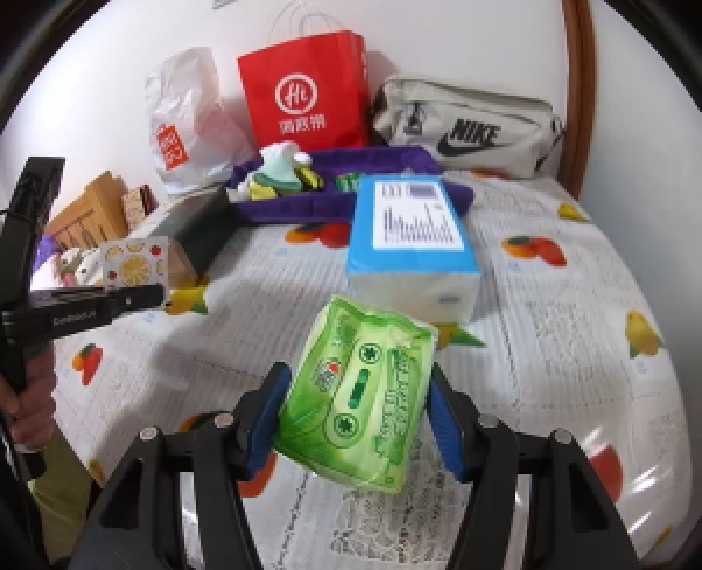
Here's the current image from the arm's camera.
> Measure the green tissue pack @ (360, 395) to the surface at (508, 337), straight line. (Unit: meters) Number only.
0.147
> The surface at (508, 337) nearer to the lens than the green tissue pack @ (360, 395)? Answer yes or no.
No.
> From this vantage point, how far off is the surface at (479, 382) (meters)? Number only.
0.162
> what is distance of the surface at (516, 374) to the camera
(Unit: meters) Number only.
0.161
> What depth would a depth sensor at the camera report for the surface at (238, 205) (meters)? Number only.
0.318
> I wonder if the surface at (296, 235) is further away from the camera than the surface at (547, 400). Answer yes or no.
Yes.
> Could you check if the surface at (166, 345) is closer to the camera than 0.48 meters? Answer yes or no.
Yes.
